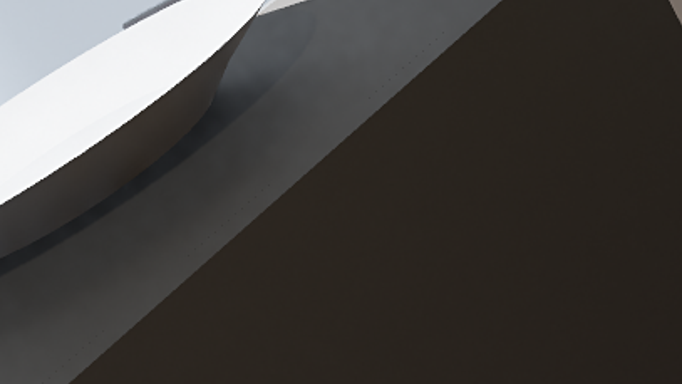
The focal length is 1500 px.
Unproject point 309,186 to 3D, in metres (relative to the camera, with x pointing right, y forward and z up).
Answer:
(-0.008, 0.366, 0.001)

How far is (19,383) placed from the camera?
13.54 inches

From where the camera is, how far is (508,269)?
15.84 inches

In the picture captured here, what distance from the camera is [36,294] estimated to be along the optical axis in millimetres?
404

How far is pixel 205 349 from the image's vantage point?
1.130ft

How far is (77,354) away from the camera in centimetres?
33.7

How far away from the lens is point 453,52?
1.301 feet

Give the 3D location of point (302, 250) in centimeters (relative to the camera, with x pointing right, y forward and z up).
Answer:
(-0.9, 36.3, -1.4)

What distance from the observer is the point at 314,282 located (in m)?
0.364

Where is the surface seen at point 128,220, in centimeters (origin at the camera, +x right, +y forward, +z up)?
(-6.0, 42.0, -0.8)

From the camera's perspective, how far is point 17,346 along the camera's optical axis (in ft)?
1.216

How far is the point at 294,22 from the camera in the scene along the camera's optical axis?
537mm
